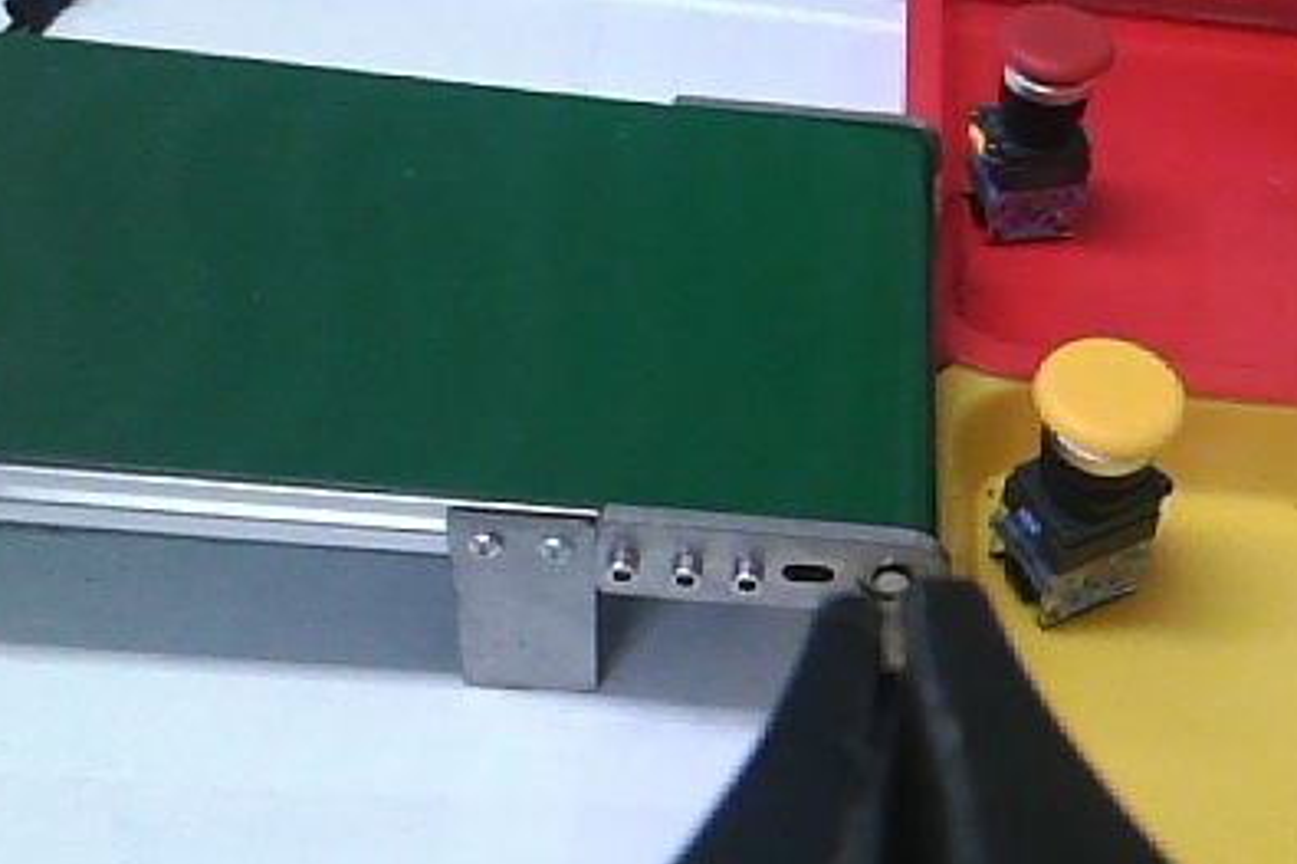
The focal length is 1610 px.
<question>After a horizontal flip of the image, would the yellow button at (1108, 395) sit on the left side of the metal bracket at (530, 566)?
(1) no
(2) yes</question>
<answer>2</answer>
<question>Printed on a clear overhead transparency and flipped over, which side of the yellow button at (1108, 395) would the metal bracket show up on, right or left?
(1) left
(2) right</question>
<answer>2</answer>
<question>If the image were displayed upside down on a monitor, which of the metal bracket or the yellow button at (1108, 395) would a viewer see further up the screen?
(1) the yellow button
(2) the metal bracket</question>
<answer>2</answer>
